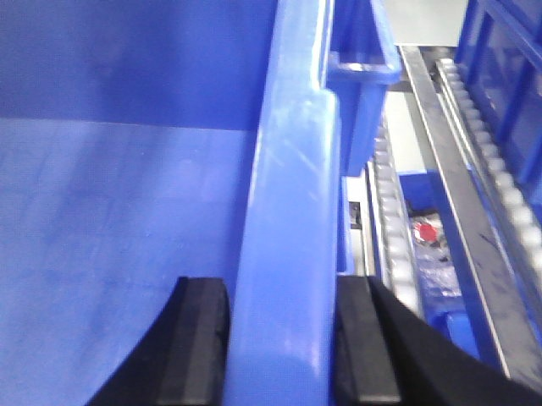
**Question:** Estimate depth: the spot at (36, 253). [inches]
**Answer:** 10.9 inches

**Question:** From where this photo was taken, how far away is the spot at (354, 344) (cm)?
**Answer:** 8.6 centimeters

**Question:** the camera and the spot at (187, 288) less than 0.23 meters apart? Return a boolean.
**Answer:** true

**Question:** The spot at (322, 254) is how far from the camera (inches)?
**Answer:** 4.0 inches

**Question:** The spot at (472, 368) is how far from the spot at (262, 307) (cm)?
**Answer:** 4.3 centimeters

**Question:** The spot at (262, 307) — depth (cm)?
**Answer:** 9.4 centimeters

